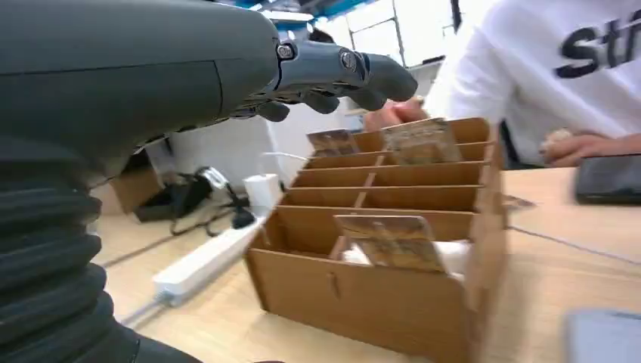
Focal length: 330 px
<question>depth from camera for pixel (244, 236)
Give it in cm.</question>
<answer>approximately 43.3 centimeters</answer>
